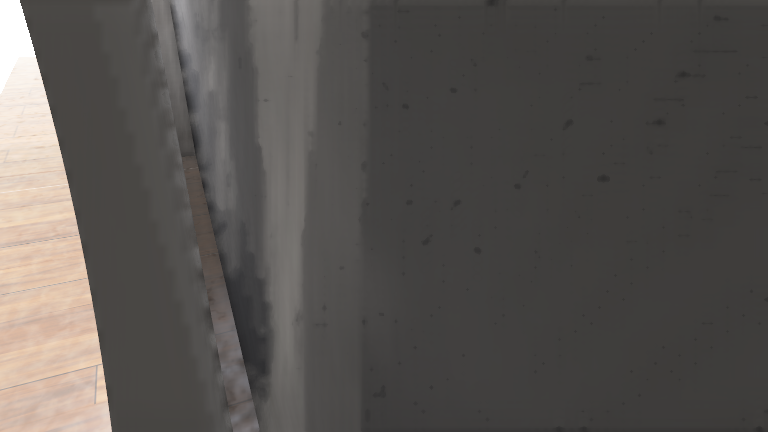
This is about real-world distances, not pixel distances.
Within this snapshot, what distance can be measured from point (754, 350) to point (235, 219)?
2.693 ft

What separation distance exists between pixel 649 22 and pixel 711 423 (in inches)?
2.40

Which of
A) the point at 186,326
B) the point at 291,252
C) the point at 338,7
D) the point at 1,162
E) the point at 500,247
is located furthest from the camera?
the point at 1,162

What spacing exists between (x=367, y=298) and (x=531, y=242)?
12.4 centimetres

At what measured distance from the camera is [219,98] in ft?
2.306

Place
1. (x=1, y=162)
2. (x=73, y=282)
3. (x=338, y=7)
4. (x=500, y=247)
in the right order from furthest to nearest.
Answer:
(x=1, y=162) > (x=73, y=282) > (x=338, y=7) > (x=500, y=247)

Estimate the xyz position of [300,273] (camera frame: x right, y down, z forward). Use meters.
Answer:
(-0.063, 0.043, 0.354)

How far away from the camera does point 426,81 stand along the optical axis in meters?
0.131

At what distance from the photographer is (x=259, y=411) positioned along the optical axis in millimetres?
1184

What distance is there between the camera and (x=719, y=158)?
63 mm

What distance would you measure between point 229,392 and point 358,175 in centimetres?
141.6

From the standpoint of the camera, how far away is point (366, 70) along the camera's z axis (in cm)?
16.9

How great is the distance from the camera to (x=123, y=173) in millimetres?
32

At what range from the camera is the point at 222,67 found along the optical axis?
1.947 ft

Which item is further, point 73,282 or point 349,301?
point 73,282

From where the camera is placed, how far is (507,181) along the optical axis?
10.6cm

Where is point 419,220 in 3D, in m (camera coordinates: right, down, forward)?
(0.011, 0.001, 0.151)

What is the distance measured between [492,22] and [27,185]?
8.703ft

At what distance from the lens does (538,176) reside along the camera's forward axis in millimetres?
96

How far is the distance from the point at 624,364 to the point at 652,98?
0.047m

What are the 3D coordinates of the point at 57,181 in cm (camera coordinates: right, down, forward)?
(-153.8, -16.3, 220.7)

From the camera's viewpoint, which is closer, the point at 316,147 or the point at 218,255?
the point at 316,147

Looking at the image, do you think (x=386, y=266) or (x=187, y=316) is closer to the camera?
(x=187, y=316)
